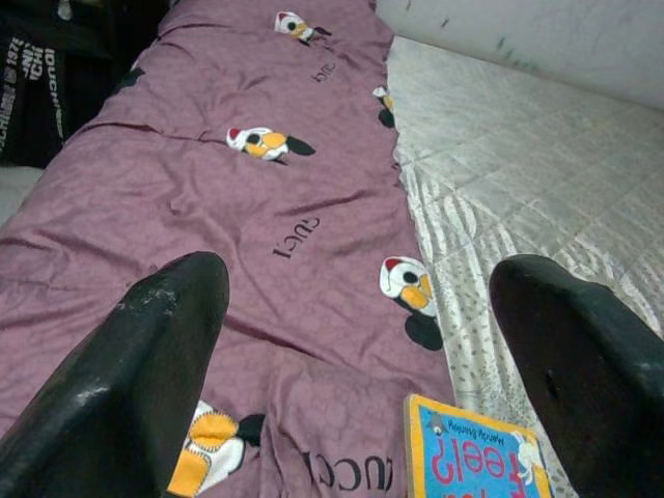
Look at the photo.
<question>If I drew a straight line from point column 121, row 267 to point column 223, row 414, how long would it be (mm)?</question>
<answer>Approximately 193 mm</answer>
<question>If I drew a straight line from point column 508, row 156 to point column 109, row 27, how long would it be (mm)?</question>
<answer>Approximately 913 mm</answer>
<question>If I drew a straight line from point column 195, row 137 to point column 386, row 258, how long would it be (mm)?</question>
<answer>Approximately 341 mm</answer>
